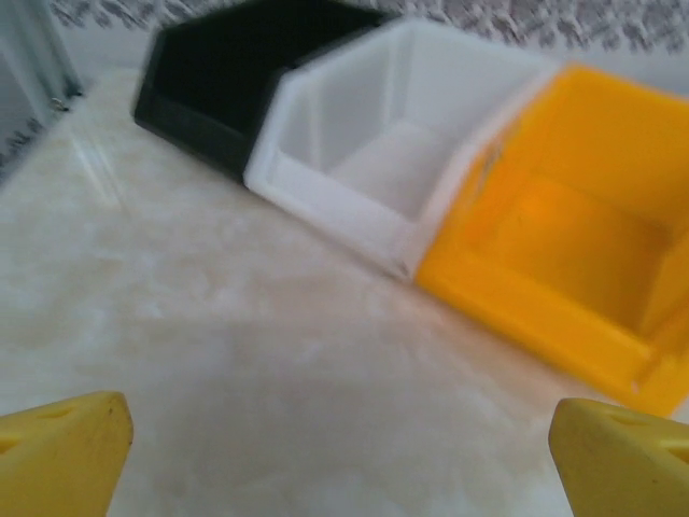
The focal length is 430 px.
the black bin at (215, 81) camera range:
13.1 in.
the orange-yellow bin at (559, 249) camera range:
10.6 in.
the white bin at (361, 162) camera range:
12.9 in.
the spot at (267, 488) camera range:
6.9 in.
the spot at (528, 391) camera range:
8.2 in.
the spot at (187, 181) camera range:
12.2 in.
